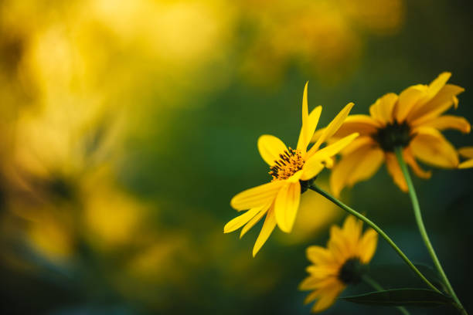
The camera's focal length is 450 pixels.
the dark flower center at <393, 136> camera distance (inches):
8.2
the dark flower center at <393, 136> tip-to-tip length (inches):
0.6
the yellow petal at <307, 122> distance from viewpoint (inches):
7.1
